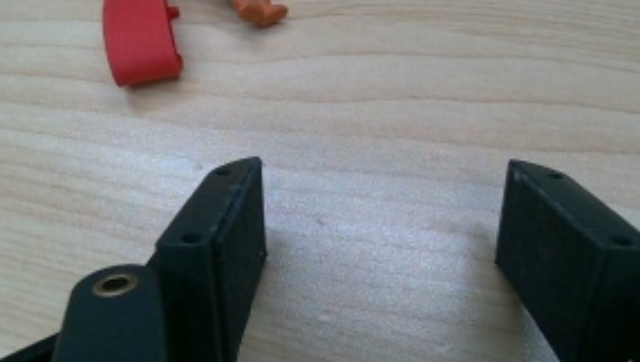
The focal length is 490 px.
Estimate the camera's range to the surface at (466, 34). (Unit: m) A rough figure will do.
0.14 m, roughly.
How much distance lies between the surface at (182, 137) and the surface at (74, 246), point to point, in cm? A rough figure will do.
Roughly 4 cm in a straight line.
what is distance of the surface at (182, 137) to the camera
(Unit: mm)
Around 127 mm.
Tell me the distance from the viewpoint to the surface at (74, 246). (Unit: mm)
113 mm from the camera.
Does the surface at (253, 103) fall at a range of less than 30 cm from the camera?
yep
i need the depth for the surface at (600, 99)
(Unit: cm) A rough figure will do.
Somewhere near 13 cm.
